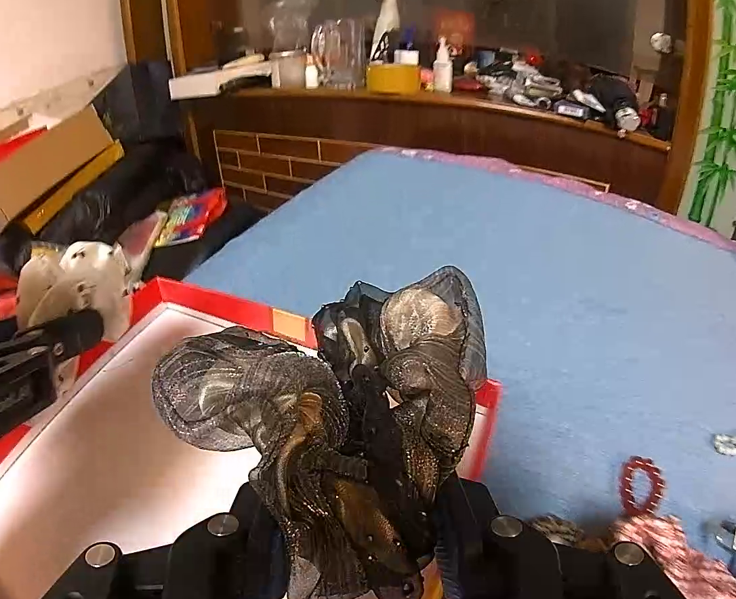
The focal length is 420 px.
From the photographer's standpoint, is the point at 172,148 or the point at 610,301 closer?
the point at 610,301

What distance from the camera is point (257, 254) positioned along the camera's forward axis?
39.2 cm

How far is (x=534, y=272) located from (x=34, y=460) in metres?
0.426

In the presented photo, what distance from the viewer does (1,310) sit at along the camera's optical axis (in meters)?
0.623

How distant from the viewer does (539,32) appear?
0.677m

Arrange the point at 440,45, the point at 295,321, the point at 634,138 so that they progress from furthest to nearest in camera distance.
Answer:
the point at 440,45
the point at 634,138
the point at 295,321

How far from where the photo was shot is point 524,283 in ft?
1.143

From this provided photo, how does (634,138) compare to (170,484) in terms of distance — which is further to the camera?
(634,138)

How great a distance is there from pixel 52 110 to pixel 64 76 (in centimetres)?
13.5

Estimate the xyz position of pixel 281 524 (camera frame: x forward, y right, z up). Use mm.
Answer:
(82, -19, -50)

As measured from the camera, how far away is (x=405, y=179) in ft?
1.766

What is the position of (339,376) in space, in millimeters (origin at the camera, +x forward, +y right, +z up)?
(116, -8, -22)

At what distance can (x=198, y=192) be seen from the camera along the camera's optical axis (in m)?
1.039

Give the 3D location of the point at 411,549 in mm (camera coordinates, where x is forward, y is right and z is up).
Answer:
(85, 10, -58)

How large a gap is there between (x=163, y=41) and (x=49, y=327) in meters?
1.399

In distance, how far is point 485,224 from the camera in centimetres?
43.5

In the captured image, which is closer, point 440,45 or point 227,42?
point 440,45

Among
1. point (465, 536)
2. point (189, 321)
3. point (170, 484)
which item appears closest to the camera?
point (465, 536)

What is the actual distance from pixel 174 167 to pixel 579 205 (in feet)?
3.314

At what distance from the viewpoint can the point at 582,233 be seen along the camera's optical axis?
43.1 cm

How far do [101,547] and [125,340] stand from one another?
0.819ft

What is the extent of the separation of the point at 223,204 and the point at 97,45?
97.4 cm

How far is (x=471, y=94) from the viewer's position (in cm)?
71.5
